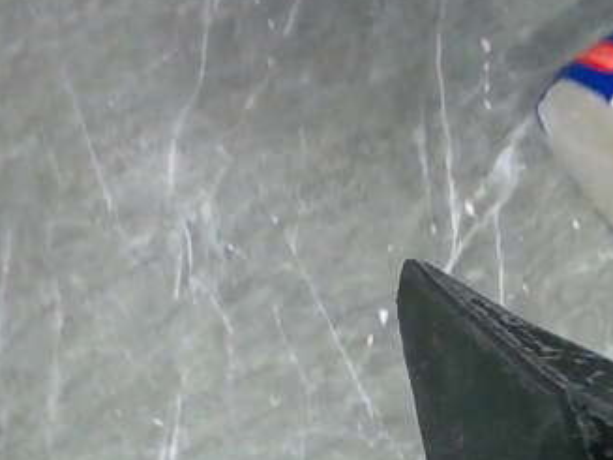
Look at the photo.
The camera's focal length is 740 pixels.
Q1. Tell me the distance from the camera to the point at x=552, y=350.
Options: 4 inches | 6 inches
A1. 4 inches

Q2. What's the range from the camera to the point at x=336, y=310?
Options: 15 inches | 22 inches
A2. 15 inches

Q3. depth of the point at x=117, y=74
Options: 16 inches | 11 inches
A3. 16 inches

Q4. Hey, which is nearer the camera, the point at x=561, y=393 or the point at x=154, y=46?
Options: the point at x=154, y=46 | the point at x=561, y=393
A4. the point at x=561, y=393

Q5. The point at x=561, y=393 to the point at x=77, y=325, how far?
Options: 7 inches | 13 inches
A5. 13 inches

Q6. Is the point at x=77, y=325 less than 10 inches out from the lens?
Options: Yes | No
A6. No

